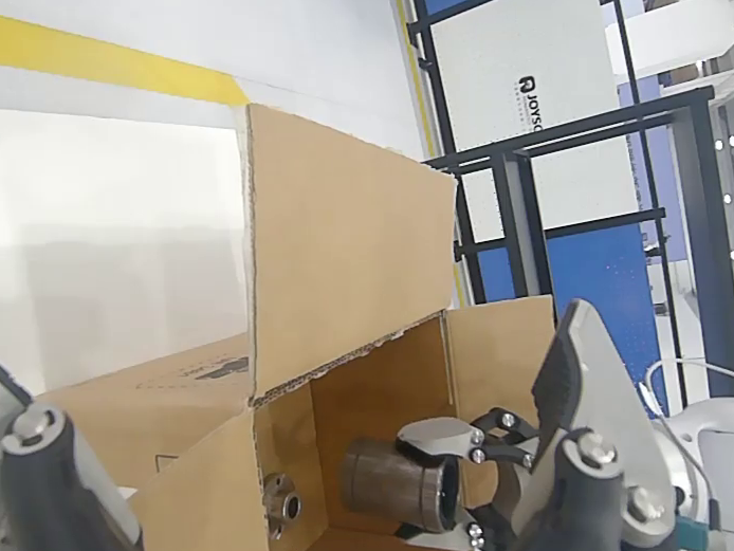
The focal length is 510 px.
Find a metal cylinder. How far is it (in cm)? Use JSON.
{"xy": [380, 480], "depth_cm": 33.6}
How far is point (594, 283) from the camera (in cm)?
282.0
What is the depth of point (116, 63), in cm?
116.2
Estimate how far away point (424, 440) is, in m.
0.320
